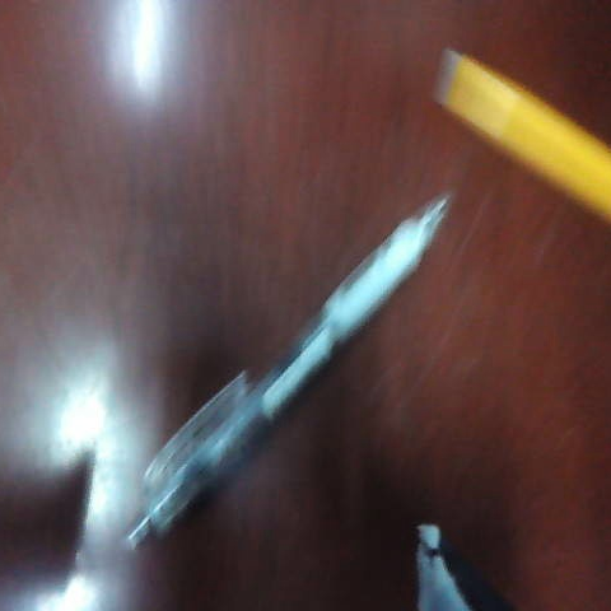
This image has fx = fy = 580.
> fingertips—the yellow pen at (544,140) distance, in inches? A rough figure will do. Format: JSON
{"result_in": 7}
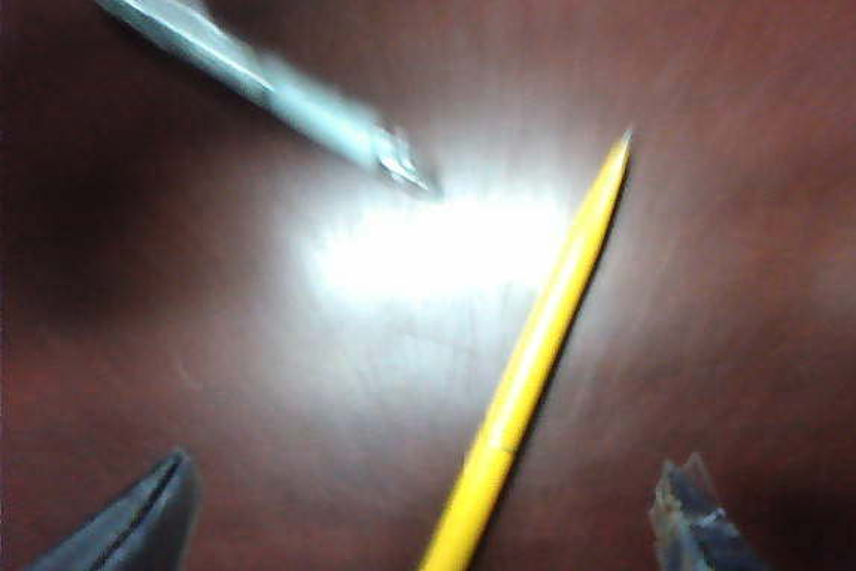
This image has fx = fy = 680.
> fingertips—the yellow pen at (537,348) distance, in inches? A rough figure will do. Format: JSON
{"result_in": 3}
